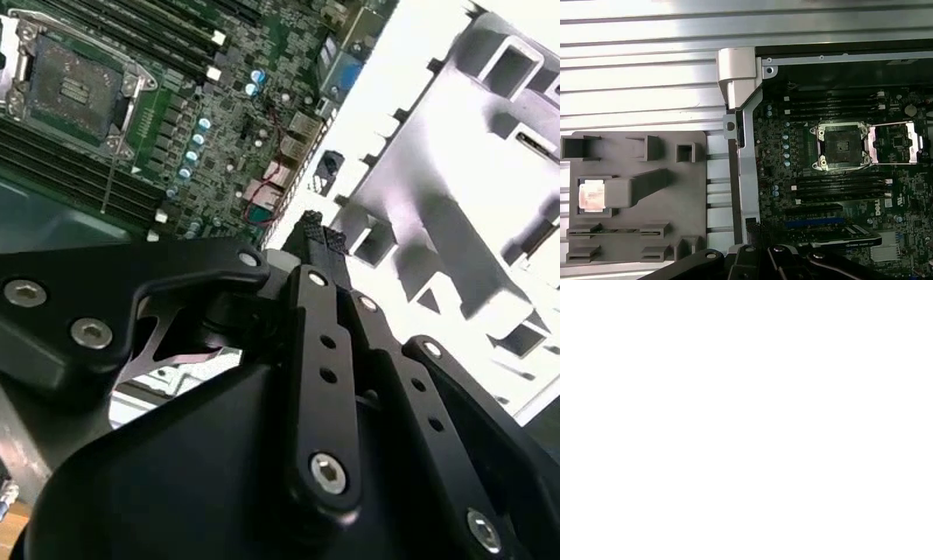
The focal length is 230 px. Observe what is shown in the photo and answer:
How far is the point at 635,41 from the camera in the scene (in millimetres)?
384

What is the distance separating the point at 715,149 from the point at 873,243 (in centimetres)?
26.0

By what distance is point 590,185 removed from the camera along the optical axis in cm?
35.5

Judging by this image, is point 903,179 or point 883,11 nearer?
point 903,179

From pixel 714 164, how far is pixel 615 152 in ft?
0.528

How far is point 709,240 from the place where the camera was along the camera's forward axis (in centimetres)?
37.5

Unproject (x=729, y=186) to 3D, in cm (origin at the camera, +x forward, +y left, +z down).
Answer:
(37.9, 2.7, 7.2)

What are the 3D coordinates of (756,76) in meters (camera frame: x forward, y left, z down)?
(0.216, -0.011, -0.061)

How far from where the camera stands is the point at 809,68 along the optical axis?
0.764 ft

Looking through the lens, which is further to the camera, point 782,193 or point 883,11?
point 883,11

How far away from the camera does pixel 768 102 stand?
1.198 feet

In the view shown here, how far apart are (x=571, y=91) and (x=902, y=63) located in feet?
1.575

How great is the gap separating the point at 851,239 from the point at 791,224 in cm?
9.0

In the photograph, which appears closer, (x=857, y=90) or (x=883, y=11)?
(x=857, y=90)

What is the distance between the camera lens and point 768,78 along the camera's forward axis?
0.712 ft

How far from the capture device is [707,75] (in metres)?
0.384

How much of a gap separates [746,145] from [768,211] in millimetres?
173

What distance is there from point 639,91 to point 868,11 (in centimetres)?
41.3

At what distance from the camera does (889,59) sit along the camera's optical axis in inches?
8.61

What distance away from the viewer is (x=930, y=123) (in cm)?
38.8

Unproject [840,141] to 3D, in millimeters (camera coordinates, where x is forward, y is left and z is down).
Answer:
(363, -150, 0)
